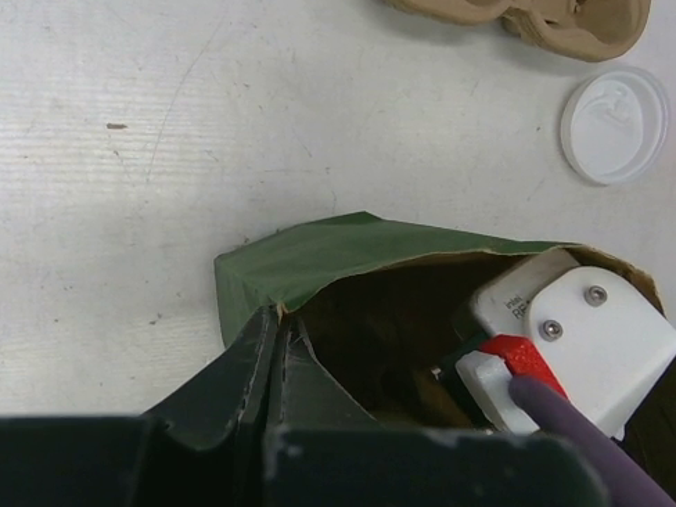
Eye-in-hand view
| nearest pick (the point at x=129, y=18, the point at x=201, y=383) | The point at x=201, y=383. |
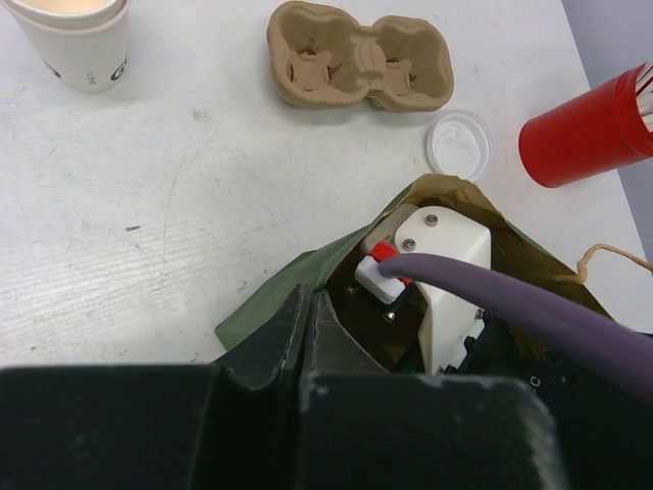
| nearest pick (the point at x=55, y=408, the point at x=165, y=58) | The point at x=55, y=408. |
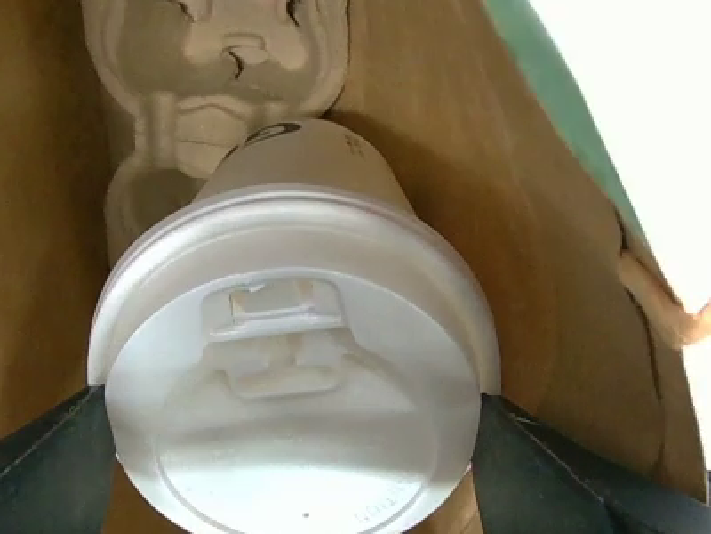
| nearest pick (the point at x=452, y=485, the point at x=271, y=317) | The point at x=271, y=317. |
